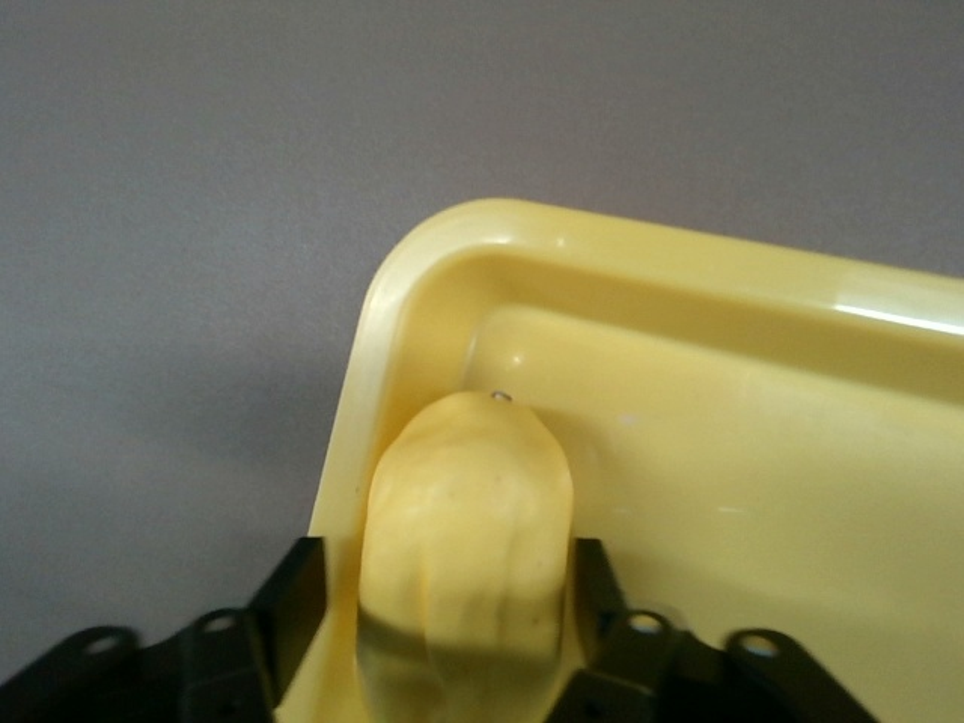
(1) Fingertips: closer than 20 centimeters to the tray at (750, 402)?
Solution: yes
